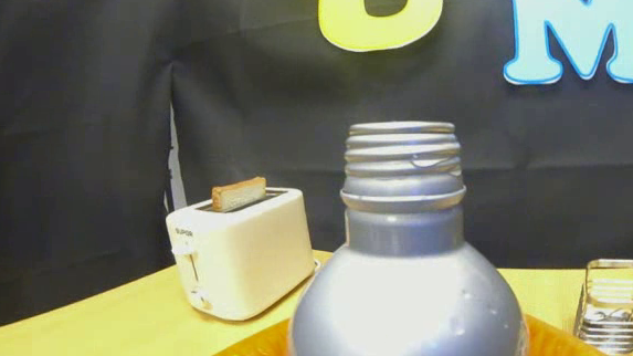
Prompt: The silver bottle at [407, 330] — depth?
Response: 2.7 in

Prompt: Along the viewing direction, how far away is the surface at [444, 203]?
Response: 3.1 in

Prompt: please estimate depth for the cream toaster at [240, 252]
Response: 17.4 in

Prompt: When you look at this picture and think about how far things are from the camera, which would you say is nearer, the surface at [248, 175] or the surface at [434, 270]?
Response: the surface at [434, 270]

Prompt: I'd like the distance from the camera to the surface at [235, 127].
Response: 35.9 in

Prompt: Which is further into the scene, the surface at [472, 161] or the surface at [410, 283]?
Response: the surface at [472, 161]

